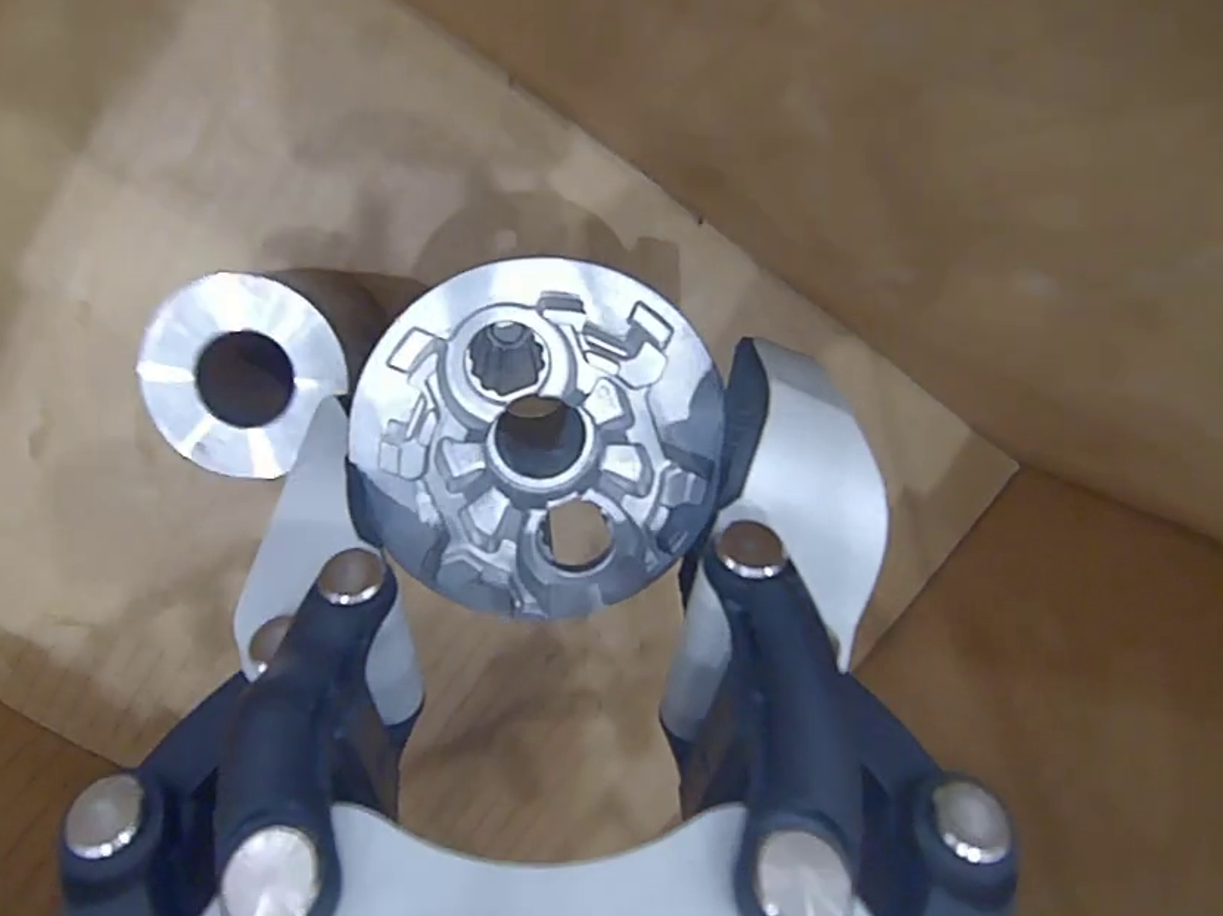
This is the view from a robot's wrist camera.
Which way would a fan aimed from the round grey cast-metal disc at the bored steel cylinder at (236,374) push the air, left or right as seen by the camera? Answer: left
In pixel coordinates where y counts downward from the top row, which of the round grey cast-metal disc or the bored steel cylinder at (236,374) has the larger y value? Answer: the round grey cast-metal disc
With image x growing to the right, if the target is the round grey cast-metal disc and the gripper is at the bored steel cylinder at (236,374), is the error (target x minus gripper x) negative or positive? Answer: positive
